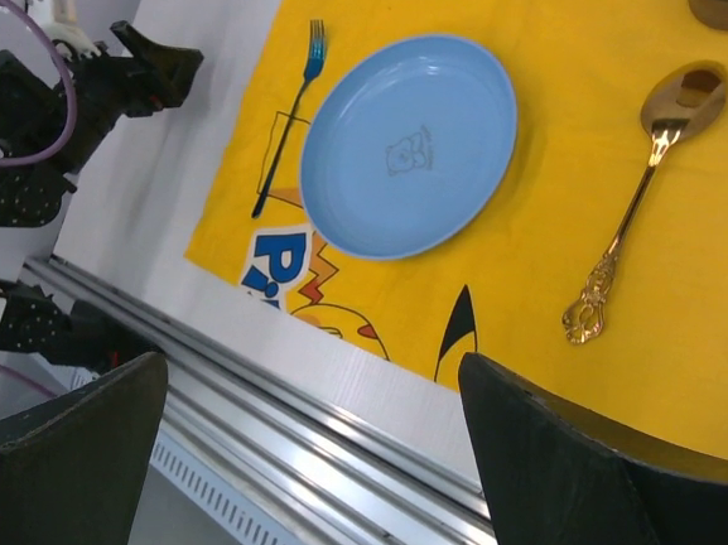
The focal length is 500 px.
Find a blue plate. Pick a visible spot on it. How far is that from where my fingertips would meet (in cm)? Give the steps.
Where the fingertips would meet: pixel (311, 360), depth ≈ 14.9 cm
Blue plate: pixel (409, 144), depth ≈ 43.2 cm
Ahead = object depth - fingertip depth = 43.2 - 14.9 = 28.3 cm
Right of the fingertips ≈ 7.8 cm
Down from the fingertips ≈ -15.0 cm
Total distance = √(ahead² + right² + down²) = √(28.3² + 7.8² + (-15.0)²) = 33.0 cm
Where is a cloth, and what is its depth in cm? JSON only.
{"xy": [583, 54], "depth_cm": 36.3}
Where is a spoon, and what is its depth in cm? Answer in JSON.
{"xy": [686, 100], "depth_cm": 31.6}
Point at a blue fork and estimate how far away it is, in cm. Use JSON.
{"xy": [317, 49], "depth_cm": 51.7}
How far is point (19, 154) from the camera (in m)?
0.47
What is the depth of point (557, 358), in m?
0.34
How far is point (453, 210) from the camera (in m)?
0.39
